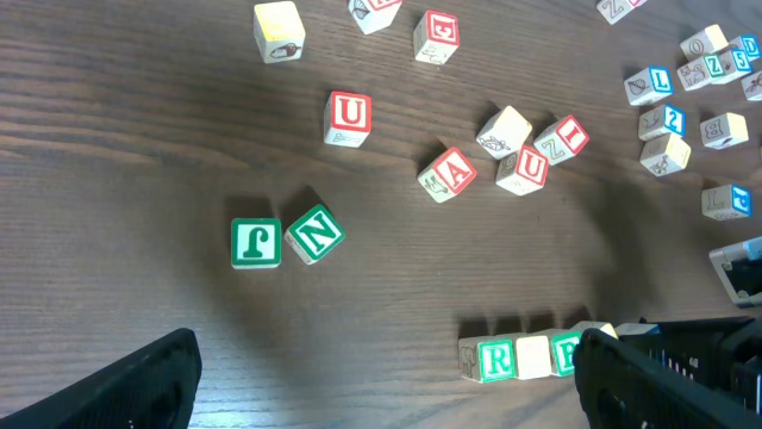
Q1. Grasp planning: width of the red-lettered cube at pixel (348, 114)? Roughly is fine.
A1. About 3 centimeters

Q2. Which object, the numbered cube at pixel (437, 30) or the green block at pixel (255, 232), has more distance to the camera?
A2. The numbered cube

Q3. Grasp planning: width of the green block at pixel (255, 232)? Roughly is fine.
A3. About 3 centimeters

Q4. Depth to the red-lettered cube at pixel (348, 114), please. Roughly is fine.
A4. About 29 centimeters

